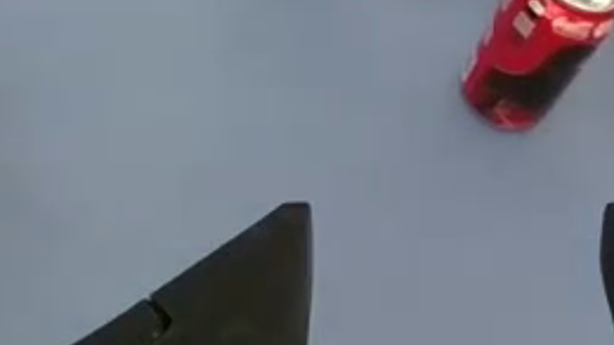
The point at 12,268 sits 0.407 meters from the camera.
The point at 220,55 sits 0.501 meters from the camera.
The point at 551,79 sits 0.456 meters from the camera.
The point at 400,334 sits 0.425 meters from the camera.
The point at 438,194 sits 0.475 meters from the camera.
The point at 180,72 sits 0.489 meters from the camera.
